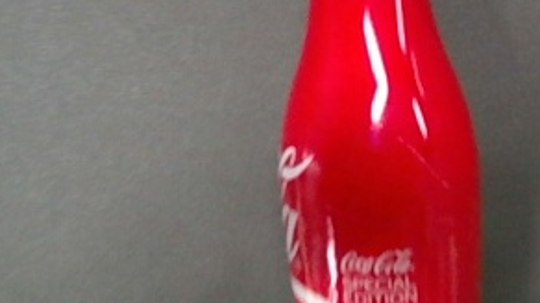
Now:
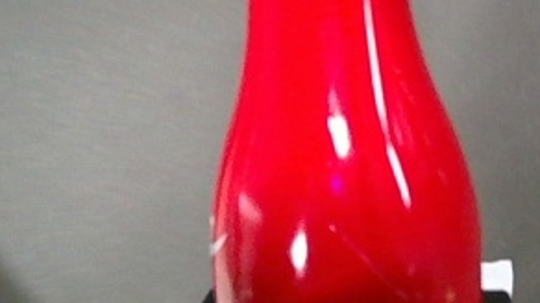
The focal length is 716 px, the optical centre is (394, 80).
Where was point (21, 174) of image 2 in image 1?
out of view
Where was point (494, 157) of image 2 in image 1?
out of view
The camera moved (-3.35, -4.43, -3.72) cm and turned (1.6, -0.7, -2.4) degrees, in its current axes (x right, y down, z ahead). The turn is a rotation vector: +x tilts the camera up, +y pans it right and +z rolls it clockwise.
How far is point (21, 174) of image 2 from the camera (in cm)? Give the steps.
Same point in image 1: out of view, so can't triangulate
Estimated depth ≈ 23.9 cm
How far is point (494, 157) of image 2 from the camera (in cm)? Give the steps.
Same point in image 1: out of view, so can't triangulate
Estimated depth ≈ 23.1 cm
